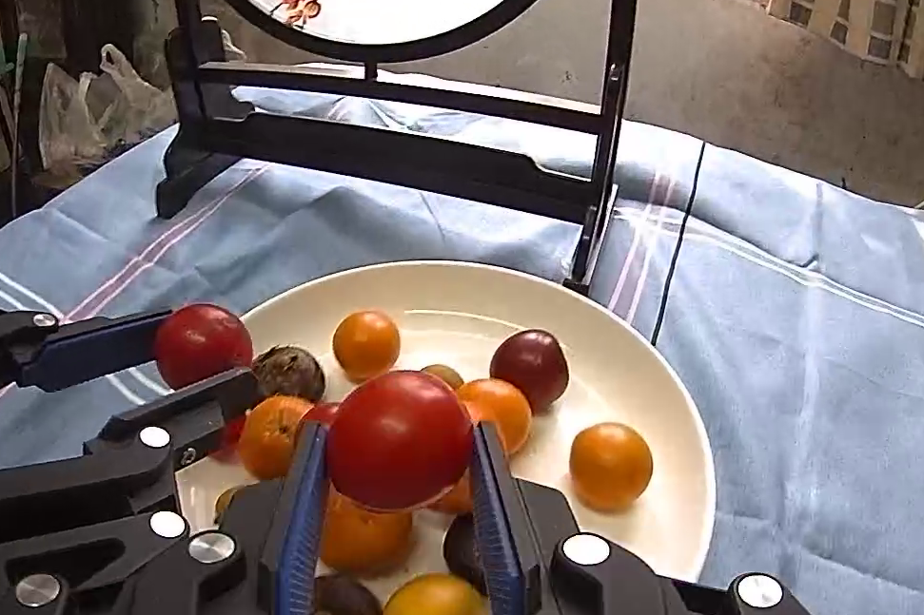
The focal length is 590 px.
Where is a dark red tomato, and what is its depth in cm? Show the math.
Position in the image: (399, 439)
Edge pixels: (327, 441), (471, 441)
Size in the image = 471 - 327 = 144 px
True size ≈ 2.9 cm
Distance from the camera = focal length × true size / size in the image = 590 × 2.9 / 144 = 11.9 cm
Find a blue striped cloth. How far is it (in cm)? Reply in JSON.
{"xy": [870, 366], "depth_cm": 29.6}
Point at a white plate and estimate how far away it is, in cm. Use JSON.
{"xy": [452, 310], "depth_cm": 33.5}
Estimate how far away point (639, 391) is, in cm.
27.4
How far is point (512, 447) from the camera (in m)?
0.250
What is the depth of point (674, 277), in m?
0.377
